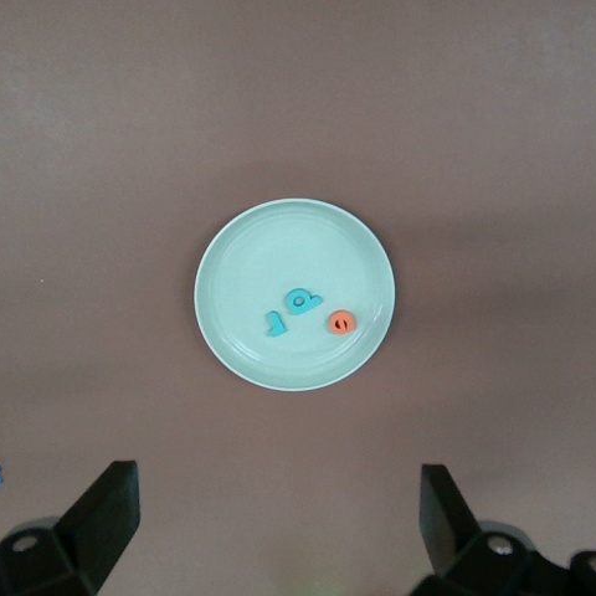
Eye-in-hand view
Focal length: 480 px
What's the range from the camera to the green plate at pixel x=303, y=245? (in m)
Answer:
0.479
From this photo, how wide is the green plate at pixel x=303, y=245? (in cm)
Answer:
19.6
